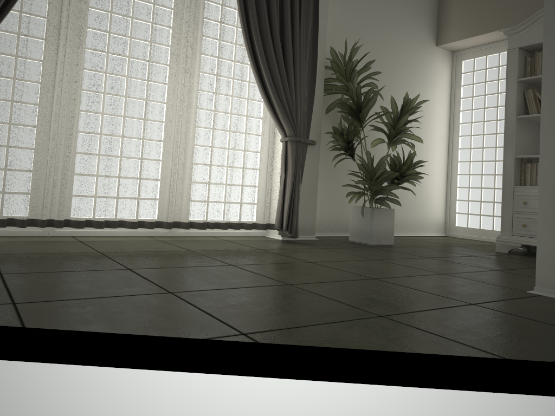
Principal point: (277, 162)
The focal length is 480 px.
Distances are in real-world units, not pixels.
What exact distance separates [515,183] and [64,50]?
415 centimetres

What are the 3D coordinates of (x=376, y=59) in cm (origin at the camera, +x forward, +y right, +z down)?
(572, 119, -123)

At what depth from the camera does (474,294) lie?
2.42m

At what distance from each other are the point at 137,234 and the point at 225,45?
1807 mm

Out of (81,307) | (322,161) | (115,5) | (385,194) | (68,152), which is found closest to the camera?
(81,307)

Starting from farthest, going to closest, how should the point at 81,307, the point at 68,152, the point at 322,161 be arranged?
the point at 322,161, the point at 68,152, the point at 81,307

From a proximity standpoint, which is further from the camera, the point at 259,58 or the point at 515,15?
the point at 515,15

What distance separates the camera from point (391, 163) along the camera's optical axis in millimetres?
4747

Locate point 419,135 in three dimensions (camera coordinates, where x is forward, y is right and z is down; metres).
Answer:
(6.13, 1.82, -0.35)

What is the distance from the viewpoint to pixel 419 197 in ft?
20.1

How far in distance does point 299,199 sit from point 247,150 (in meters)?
0.69

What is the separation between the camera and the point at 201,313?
5.63 ft

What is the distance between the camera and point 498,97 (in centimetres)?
594

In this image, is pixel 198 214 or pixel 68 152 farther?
pixel 198 214

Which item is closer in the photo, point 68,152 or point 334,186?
point 68,152

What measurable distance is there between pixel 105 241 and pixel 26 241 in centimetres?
53

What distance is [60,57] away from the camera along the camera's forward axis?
11.2 feet

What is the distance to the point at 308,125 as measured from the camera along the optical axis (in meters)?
4.53

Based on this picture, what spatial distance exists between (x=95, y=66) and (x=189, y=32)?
0.87 m

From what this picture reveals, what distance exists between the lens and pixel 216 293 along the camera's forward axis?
6.75ft

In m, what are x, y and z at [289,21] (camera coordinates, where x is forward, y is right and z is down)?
(4.31, 0.10, -1.27)

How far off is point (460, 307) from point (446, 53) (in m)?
5.07

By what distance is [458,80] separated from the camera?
6434 mm
